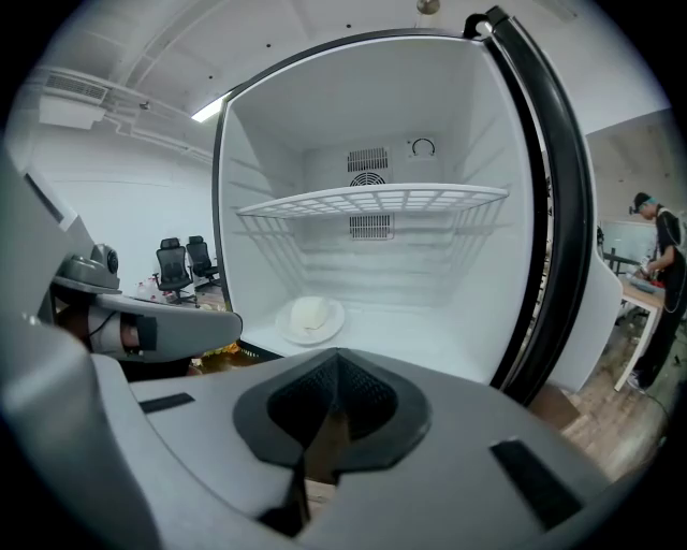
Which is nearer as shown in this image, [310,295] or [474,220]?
[474,220]

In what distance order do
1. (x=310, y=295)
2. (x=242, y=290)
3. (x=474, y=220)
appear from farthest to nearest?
(x=310, y=295), (x=242, y=290), (x=474, y=220)

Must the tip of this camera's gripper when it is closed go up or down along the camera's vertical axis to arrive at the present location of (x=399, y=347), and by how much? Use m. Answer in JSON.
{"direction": "down", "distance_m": 0.058}

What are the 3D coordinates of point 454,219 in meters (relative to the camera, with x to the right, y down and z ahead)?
(0.213, -0.100, 0.267)

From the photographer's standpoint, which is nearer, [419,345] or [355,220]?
[419,345]

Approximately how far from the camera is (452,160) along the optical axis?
233 millimetres

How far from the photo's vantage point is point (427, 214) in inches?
11.70

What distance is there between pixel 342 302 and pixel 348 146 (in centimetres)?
36.6

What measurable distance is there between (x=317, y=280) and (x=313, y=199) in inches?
10.01

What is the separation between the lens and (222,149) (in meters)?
0.179

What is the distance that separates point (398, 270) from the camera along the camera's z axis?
1.118 ft

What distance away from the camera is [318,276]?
40.7 centimetres

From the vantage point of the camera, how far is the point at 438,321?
0.267m

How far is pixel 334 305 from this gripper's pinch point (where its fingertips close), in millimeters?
232

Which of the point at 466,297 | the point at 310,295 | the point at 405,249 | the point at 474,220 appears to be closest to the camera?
the point at 474,220

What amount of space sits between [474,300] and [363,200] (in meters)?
0.209

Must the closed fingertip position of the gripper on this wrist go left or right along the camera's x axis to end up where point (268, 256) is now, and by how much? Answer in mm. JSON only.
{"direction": "left", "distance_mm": 138}

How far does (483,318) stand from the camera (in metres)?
0.166

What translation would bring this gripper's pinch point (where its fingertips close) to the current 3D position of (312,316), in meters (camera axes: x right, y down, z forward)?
(-0.043, 0.021, 0.154)

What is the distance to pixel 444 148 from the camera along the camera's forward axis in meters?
0.245

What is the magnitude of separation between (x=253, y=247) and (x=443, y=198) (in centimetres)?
29.8

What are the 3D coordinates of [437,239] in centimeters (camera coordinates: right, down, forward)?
(19.2, -6.7, 30.0)

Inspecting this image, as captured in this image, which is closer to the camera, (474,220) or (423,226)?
(474,220)

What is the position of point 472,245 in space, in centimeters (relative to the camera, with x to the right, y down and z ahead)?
(19.1, -3.9, 20.0)

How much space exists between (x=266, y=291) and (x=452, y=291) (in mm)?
360

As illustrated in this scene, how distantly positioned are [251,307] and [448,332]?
340 mm

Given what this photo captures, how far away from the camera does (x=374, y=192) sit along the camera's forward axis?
162mm
